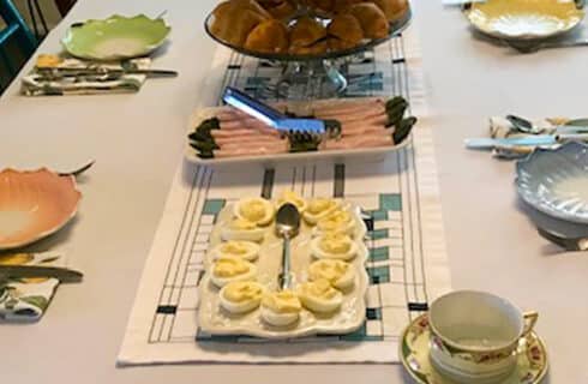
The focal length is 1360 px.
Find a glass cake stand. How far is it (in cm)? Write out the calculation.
Location: (312, 66)
Opposite edges: (214, 40), (408, 23)
Apparent size = √((408 - 214)² + (40 - 23)²) = 195 px
True size ≈ 33.0 cm
Distance = focal length × true size / apparent size = 1360 × 33.0 / 195 = 230.2 cm
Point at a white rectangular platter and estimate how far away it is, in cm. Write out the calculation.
Location: (291, 155)
Opposite edges: (187, 141), (411, 141)
Apparent size = 411 - 187 = 224 px
True size ≈ 33.5 cm
Distance = focal length × true size / apparent size = 1360 × 33.5 / 224 = 203.4 cm
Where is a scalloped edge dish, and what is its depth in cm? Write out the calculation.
Location: (269, 280)
Opposite edges: (198, 301), (367, 280)
Apparent size = √((367 - 198)² + (301 - 280)²) = 170 px
True size ≈ 21.6 cm
Distance = focal length × true size / apparent size = 1360 × 21.6 / 170 = 172.8 cm
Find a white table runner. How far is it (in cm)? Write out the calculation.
Location: (355, 180)
Opposite edges: (118, 358), (432, 144)
Apparent size = √((432 - 118)² + (358 - 144)²) = 380 px
True size ≈ 53.1 cm
Distance = focal length × true size / apparent size = 1360 × 53.1 / 380 = 190.0 cm
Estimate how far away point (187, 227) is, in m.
1.959
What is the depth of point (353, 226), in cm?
186.0
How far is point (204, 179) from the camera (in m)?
2.073
